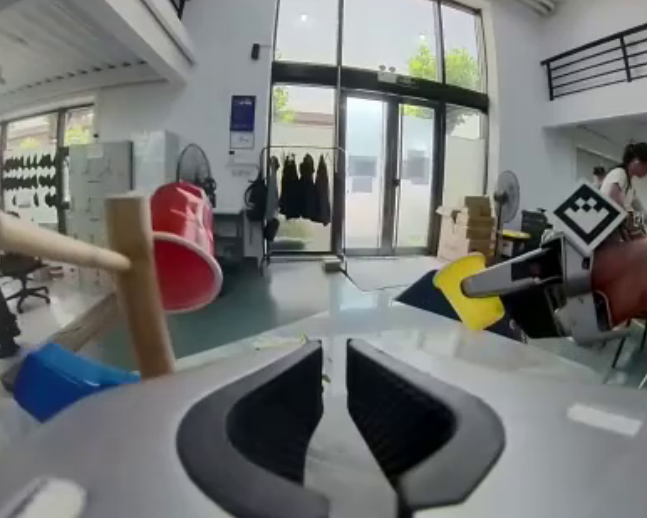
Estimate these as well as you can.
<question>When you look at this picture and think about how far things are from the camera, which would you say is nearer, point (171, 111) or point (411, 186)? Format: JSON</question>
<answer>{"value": "point (171, 111)"}</answer>
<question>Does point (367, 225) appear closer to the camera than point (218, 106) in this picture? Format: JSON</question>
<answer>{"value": false}</answer>
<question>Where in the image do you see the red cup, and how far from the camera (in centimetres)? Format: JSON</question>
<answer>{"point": [190, 267], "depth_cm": 15}</answer>
